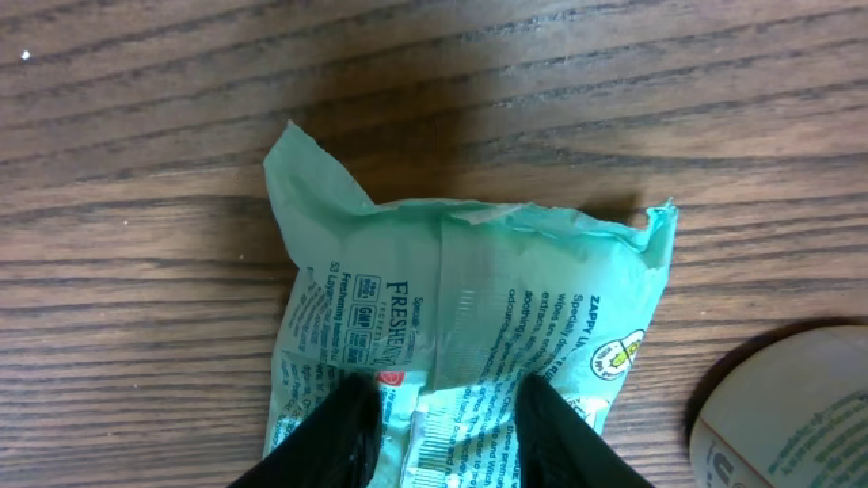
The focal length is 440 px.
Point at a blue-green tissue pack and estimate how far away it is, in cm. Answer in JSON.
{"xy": [463, 293], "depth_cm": 8.0}
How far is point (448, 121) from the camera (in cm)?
9.1
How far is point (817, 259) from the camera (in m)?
0.104
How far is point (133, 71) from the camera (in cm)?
8.6
